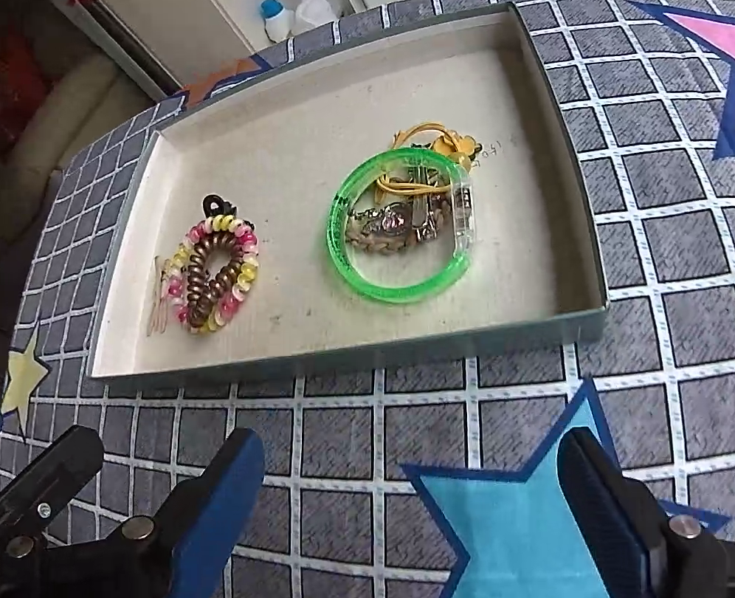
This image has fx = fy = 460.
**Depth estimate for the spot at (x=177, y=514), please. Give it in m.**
About 0.071 m

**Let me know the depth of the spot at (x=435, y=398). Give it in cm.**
About 19.4 cm

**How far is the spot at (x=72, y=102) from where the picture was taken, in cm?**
About 95.2 cm

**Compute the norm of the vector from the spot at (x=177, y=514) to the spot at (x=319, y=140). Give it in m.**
About 0.257 m

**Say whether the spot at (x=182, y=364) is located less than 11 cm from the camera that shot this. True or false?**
False

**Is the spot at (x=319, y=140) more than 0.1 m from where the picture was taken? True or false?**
True

